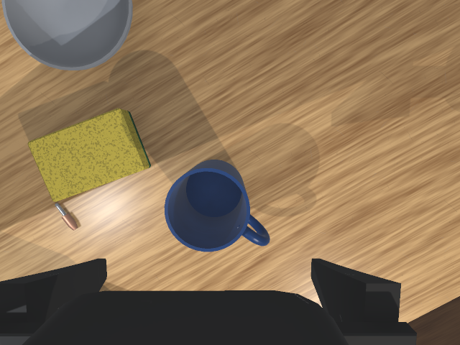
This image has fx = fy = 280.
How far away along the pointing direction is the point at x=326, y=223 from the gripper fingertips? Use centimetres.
approx. 20.6 cm
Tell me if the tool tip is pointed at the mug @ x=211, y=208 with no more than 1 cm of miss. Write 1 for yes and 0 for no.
0
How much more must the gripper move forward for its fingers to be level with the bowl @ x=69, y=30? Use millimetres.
approx. 204 mm
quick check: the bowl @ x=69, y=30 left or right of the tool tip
left
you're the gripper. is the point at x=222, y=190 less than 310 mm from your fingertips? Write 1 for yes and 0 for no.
1
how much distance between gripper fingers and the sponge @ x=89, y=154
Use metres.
approx. 0.232 m
